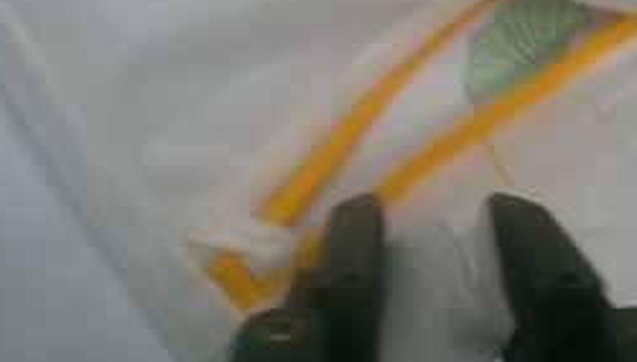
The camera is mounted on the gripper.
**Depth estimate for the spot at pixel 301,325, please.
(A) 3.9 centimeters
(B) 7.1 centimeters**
B

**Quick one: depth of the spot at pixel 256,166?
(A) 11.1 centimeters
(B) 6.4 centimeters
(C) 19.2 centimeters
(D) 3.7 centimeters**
A

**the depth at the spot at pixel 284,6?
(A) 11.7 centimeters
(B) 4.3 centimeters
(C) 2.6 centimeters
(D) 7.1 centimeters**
A

